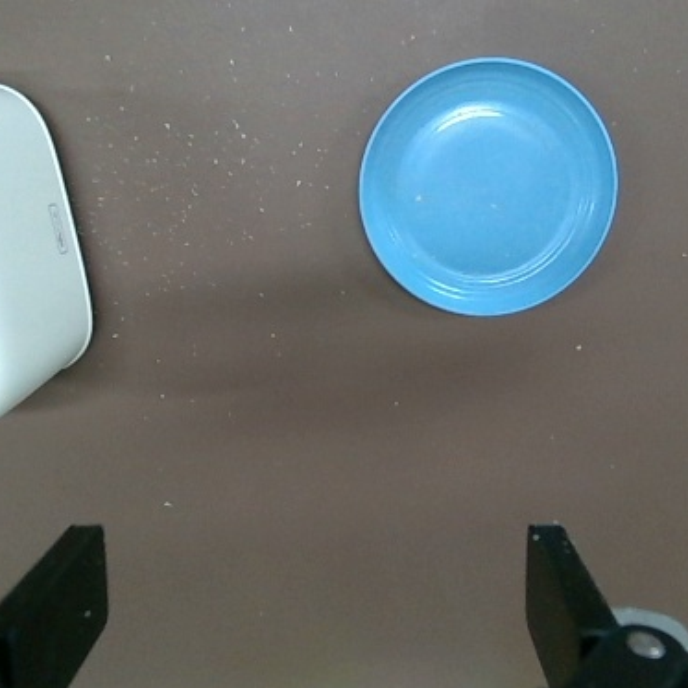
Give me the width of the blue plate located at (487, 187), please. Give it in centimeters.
20 cm.
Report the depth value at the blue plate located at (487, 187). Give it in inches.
22 in.
